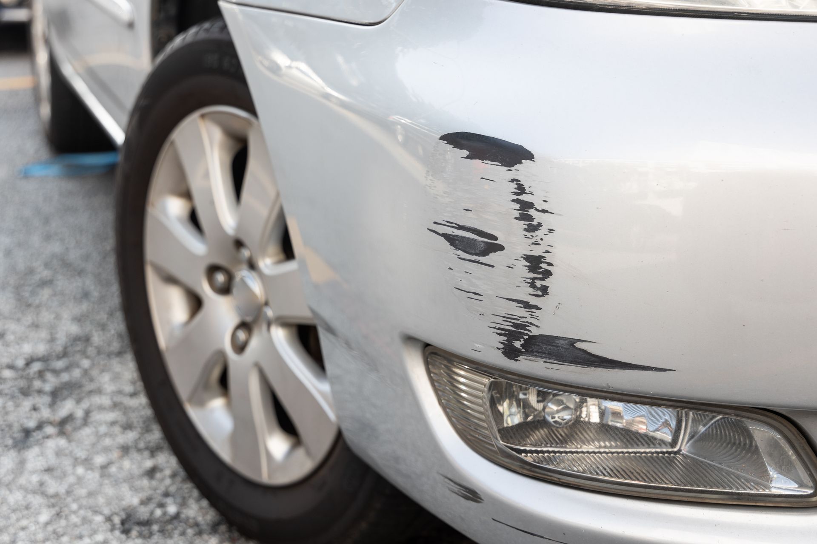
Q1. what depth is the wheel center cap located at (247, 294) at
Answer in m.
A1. approximately 1.285 meters

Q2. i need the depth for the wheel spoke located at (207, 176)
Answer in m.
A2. approximately 1.339 meters

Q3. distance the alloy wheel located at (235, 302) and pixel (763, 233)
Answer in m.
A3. approximately 0.608 meters

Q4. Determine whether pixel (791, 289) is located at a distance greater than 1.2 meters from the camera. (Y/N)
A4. N

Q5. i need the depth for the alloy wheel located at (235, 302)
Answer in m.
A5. approximately 1.309 meters

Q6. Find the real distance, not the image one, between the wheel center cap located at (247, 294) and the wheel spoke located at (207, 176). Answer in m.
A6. approximately 0.152 meters

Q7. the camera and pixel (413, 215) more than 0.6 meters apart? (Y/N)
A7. Y

